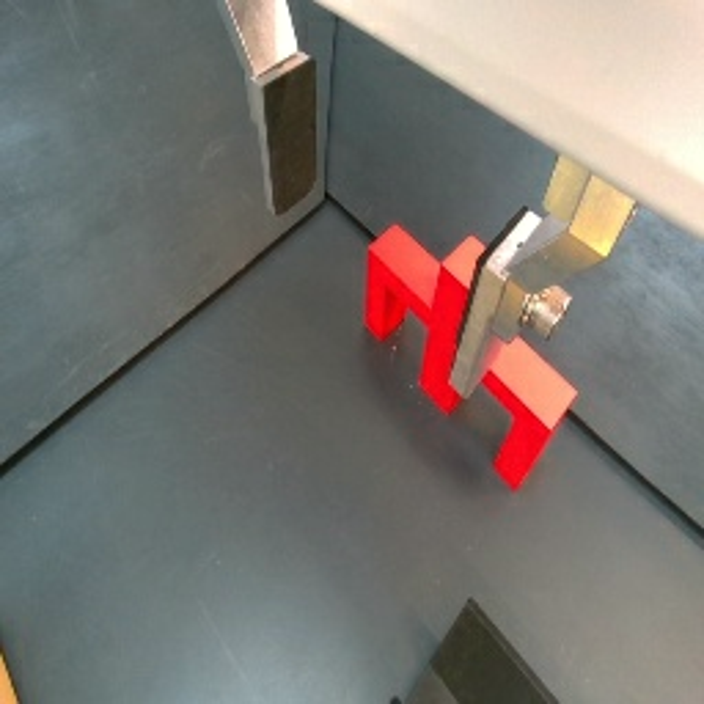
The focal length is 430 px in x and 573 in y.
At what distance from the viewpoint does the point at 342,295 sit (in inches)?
15.38

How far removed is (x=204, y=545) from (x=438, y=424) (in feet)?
0.592

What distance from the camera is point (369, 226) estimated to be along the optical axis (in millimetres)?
417

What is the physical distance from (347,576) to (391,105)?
31.1 cm

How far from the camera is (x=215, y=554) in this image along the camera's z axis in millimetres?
286

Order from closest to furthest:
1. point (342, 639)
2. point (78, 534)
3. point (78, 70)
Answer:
point (342, 639), point (78, 534), point (78, 70)

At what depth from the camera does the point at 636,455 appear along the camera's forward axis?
0.993 ft

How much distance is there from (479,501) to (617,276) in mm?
159

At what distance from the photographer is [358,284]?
1.300ft

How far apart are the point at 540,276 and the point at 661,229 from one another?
0.267 meters

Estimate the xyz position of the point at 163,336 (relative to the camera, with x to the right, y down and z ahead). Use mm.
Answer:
(-154, -12, 368)

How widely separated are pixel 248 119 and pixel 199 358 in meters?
0.170

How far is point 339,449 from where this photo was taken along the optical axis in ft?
1.054

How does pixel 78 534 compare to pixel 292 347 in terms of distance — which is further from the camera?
pixel 292 347

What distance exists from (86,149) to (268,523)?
0.826ft

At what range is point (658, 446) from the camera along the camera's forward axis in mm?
296

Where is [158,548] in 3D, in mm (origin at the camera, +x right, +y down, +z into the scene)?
(-125, 98, 287)

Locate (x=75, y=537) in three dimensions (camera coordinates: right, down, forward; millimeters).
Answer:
(-183, 93, 290)

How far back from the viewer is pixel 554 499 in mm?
303

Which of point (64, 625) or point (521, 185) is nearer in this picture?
point (64, 625)

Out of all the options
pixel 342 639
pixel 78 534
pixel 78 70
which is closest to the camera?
pixel 342 639

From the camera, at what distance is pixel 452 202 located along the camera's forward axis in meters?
0.373

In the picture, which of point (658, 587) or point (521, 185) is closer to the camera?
point (658, 587)
